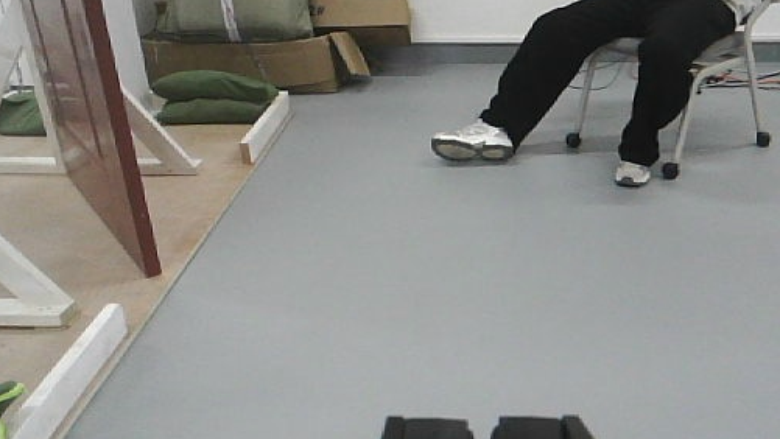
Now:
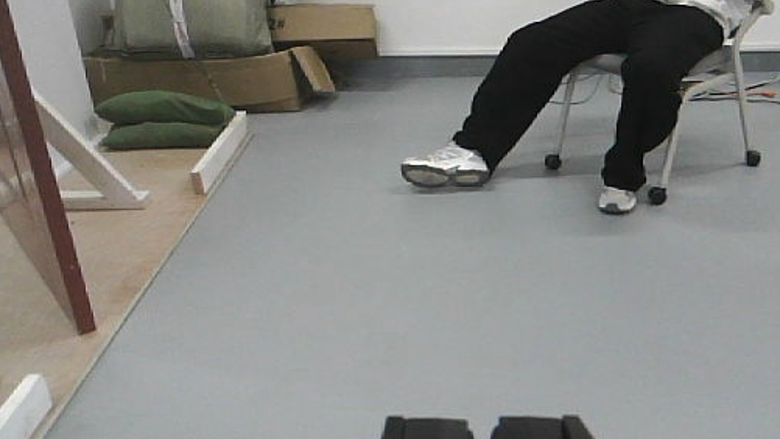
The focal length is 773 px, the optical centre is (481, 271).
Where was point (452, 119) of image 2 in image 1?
[479, 99]
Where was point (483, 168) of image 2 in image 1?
[508, 144]
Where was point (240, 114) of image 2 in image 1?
[283, 94]
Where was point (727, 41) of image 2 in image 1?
[739, 27]
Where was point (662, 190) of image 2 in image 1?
[675, 166]
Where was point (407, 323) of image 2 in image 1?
[436, 274]
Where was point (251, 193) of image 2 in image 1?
[294, 164]
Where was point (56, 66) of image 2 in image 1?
[118, 45]
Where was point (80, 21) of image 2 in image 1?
[137, 6]
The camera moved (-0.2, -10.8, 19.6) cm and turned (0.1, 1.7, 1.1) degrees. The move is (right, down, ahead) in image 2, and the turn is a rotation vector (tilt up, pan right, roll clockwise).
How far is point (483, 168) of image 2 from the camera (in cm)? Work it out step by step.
In image 1: (508, 144)
Lens distortion: small
With the camera's turn undone = (508, 144) rotated by (-0.1, -1.7, -1.1) degrees = (483, 145)
Shift in y = 145 - 168 = -23 px
Pixels from centre = 145 - 271 = -126 px
Depth = (focal length * move down - pixels from centre * move ahead) / shift = (773 * (-10.8) - (-126) * 19.6) / (-23) = (-8348.4 - (-2469.6)) / (-23) = -5878.8 / (-23) = 255.6 cm
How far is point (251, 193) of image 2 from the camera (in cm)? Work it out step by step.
In image 1: (294, 164)
Lens distortion: small
With the camera's turn undone = (294, 164) rotated by (-0.1, -1.7, -1.1) degrees = (268, 168)
Shift in y = 168 - 193 = -25 px
Pixels from centre = 168 - 271 = -103 px
Depth = (focal length * move down - pixels from centre * move ahead) / shift = (773 * (-10.8) - (-103) * 19.6) / (-25) = (-8348.4 - (-2018.8)) / (-25) = -6329.6 / (-25) = 253.2 cm
